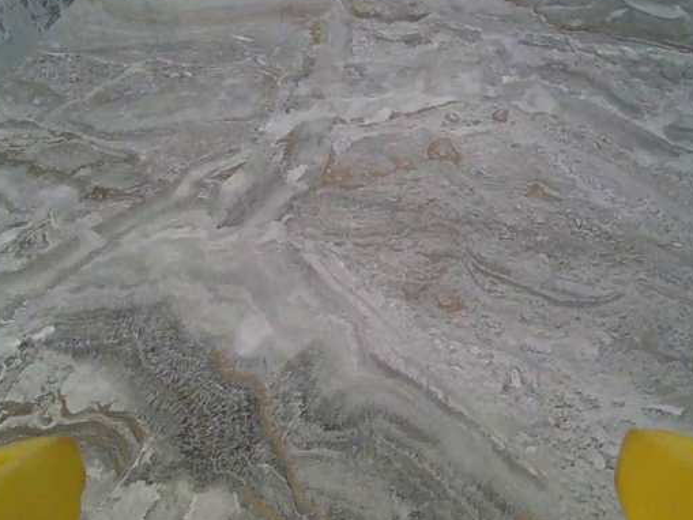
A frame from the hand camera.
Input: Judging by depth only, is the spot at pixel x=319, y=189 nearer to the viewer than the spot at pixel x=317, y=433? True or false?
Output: false
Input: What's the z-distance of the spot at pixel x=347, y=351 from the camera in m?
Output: 0.169
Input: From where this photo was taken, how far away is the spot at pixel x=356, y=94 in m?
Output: 0.249
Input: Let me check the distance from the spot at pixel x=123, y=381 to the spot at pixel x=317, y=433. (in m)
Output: 0.065
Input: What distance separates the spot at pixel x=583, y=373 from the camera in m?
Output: 0.159
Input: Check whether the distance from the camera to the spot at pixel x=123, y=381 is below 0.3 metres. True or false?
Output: true
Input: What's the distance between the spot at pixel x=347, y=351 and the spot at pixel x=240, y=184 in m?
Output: 0.089
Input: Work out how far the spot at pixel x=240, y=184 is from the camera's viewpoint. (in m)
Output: 0.218
